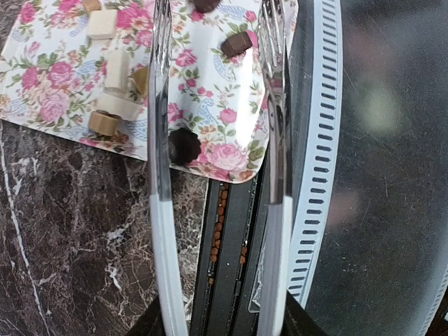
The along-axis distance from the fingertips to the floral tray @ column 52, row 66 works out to 15 centimetres.
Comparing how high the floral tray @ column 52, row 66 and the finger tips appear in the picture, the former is higher.
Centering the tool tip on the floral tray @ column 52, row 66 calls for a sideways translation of 17 centimetres left.
